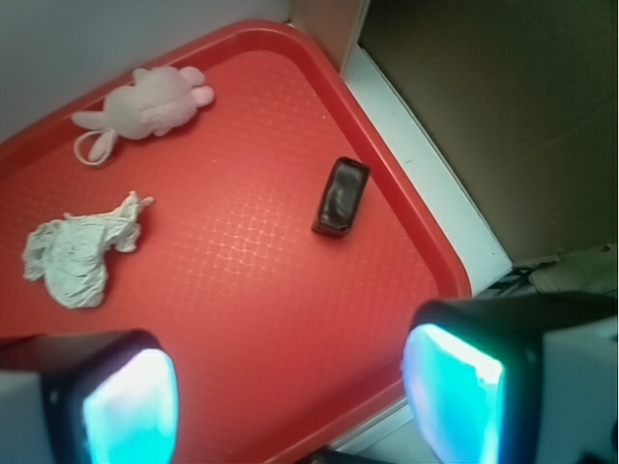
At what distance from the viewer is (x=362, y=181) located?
0.20 meters

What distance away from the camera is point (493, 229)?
0.25 m

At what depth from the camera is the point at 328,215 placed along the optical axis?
0.19m

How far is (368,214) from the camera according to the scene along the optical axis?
9.51 inches

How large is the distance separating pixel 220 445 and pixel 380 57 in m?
0.32

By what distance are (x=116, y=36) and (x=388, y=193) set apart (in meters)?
0.22

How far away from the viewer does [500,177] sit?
215mm

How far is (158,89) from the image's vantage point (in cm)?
21.1

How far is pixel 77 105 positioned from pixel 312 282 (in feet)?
0.70

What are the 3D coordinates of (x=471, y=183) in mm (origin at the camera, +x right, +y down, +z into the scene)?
(138, -42, 243)

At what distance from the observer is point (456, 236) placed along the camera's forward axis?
0.25 meters

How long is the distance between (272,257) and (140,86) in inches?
5.86

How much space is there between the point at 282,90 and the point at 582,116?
0.20 metres

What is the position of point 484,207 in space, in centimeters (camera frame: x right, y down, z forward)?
(14.9, -2.3, 24.4)

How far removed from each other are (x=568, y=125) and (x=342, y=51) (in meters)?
0.15

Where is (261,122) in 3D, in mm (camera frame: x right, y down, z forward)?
(-25, -89, 248)

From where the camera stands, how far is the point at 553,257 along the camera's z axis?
0.20 metres

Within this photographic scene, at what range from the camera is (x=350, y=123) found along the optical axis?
0.24 metres
